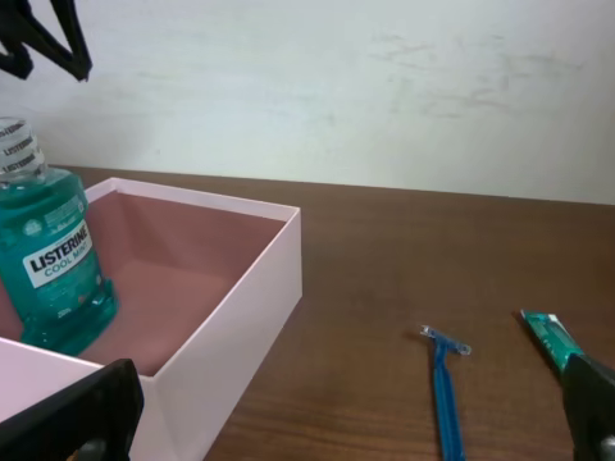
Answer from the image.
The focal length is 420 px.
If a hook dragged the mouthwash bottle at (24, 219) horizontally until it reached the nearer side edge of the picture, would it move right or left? left
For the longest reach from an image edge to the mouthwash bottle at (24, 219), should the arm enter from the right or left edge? right
